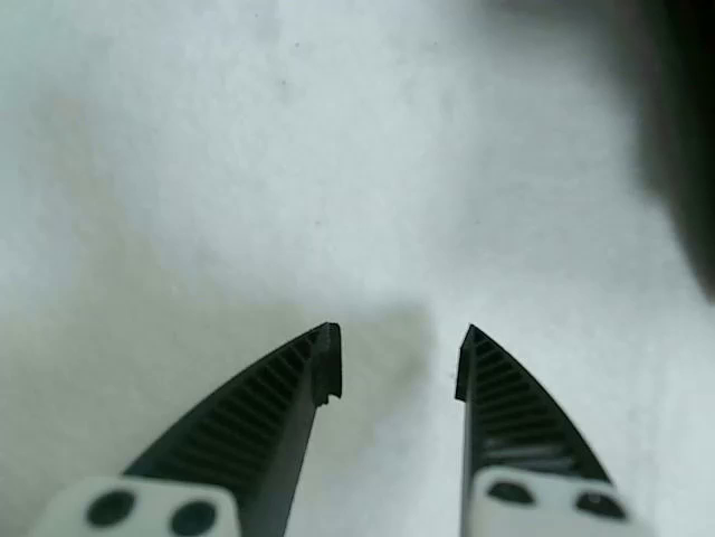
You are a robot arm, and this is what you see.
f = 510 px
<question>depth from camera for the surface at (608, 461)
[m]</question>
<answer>Around 0.135 meters</answer>
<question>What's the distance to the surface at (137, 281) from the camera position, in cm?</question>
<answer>Around 14.1 centimeters</answer>
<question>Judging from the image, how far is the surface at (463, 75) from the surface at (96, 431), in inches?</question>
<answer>Around 5.6 inches</answer>
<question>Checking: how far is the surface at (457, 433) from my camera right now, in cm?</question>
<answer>Around 13.6 centimeters</answer>
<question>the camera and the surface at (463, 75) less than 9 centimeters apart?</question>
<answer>No</answer>
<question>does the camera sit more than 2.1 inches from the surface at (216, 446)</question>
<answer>Yes</answer>
